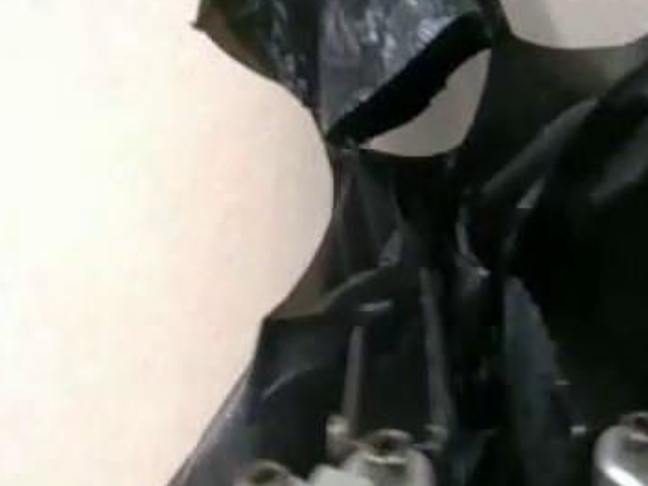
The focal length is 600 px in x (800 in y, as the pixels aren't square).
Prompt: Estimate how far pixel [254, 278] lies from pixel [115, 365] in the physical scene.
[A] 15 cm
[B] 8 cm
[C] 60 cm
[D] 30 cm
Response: B

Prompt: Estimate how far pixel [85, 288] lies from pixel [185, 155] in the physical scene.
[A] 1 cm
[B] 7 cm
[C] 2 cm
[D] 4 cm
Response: B

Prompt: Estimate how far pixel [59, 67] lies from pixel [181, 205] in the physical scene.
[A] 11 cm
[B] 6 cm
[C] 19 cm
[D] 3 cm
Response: B

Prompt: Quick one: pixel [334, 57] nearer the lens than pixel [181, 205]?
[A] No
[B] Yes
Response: B

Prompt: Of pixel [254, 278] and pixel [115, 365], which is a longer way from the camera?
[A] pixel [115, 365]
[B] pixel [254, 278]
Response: A

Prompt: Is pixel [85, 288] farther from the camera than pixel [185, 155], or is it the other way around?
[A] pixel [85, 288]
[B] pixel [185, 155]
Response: A

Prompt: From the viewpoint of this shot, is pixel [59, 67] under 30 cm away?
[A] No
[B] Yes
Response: B

